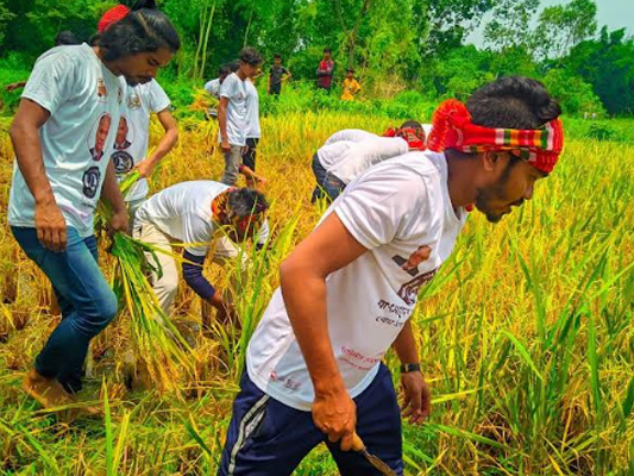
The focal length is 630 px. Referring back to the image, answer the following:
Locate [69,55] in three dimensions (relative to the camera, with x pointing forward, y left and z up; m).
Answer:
(1.98, 0.76, 0.56)

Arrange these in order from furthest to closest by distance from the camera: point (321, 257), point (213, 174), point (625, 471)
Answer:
point (213, 174) > point (625, 471) > point (321, 257)

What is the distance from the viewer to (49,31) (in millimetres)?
13825

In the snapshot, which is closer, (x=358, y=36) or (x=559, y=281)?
(x=559, y=281)

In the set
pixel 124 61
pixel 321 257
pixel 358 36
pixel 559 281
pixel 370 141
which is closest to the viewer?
pixel 321 257

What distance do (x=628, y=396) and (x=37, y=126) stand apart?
186 cm

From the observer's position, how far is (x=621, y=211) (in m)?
3.70

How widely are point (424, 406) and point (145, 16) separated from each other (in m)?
1.49

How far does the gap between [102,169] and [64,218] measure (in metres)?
0.25

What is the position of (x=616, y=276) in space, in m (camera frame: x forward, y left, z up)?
(1.91, -0.94, -0.12)

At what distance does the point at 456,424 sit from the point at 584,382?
427mm

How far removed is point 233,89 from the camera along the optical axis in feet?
16.8

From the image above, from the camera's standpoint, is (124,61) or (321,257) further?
(124,61)

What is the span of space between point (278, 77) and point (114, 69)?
962 cm

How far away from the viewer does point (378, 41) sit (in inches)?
717

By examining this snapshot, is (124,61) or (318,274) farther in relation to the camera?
(124,61)

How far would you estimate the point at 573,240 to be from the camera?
3.04m

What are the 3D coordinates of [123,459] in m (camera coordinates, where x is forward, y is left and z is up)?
(1.86, 0.56, -0.65)

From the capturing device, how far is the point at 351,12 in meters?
19.8

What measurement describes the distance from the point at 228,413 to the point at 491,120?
1399mm

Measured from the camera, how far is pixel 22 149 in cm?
188

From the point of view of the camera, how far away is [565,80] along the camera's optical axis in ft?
77.8

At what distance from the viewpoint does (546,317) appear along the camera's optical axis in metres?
2.27
